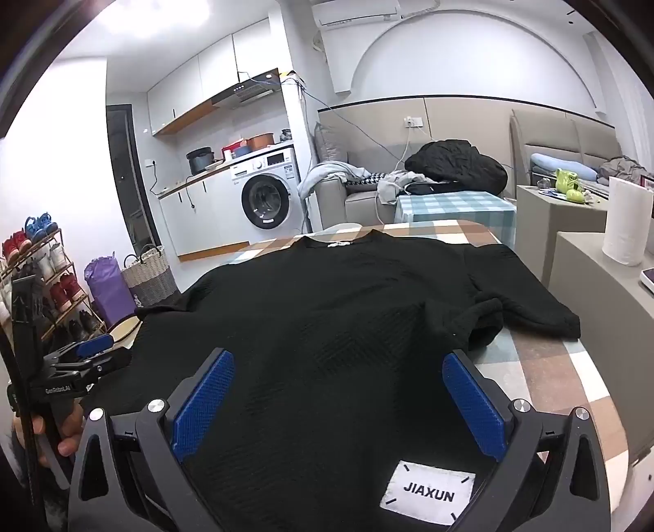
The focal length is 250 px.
distance camera pixel (290, 222)
Use a full sentence. From where the picture was taken, pixel (290, 222) is about 2.34 m away.
how far away is pixel (502, 336) from the camera in this shot
Use a full sentence. The camera's distance to pixel (502, 336) comes out to 0.24 m.
Checking: how far is pixel (182, 150) from my camera right now? Use a full sentence. From the viewpoint of this photo, pixel (182, 150) is 2.53 m away.
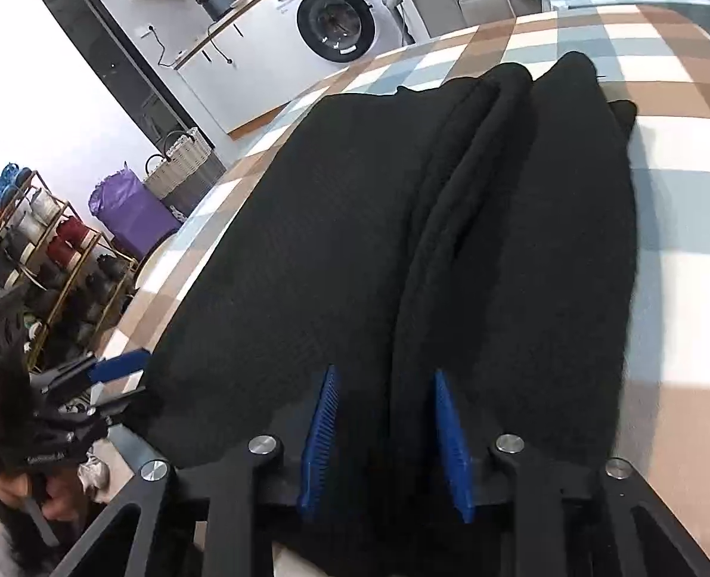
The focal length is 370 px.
distance camera pixel (346, 301)
Use a full sentence. From where the picture was taken, pixel (346, 301) is about 0.17 m away.
how far away is pixel (588, 24) from the camera in this shot
Use a full sentence. The camera's distance to pixel (588, 24) comes out to 0.30 m.
Checking: how far is pixel (237, 562) from my camera right now? Use a full sentence. From the viewpoint of this photo, pixel (237, 562) is 0.04 m away.
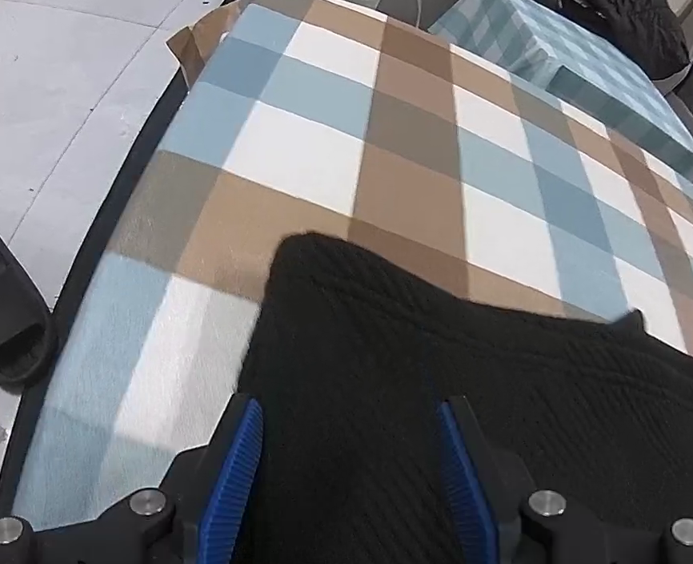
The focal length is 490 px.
distance camera pixel (191, 443)
Use a full sentence. From where the picture was taken, pixel (191, 443) is about 0.17 m away.
how far away is pixel (500, 263) from the camera in this shot
Use a full sentence. The camera's distance to pixel (500, 263) comes out to 0.29 m.
Checking: how far is pixel (631, 219) from my camera right now? Use a full sentence. From the viewpoint of this photo, pixel (631, 219) is 0.42 m away.
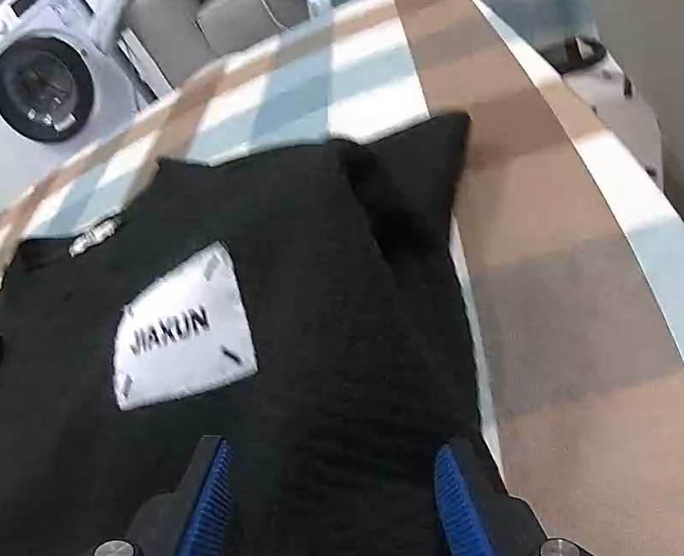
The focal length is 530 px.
distance camera pixel (604, 308)
Use a full sentence. From where the picture was taken, pixel (604, 308) is about 0.17 m away.
how far away is pixel (395, 151) from the camera in this shot
Use a full sentence. The camera's distance to pixel (395, 151) comes out to 0.25 m.
Checking: how far is pixel (130, 104) from my camera right now? Use a full sentence. From the viewpoint of this photo, pixel (130, 104) is 2.05 m away.
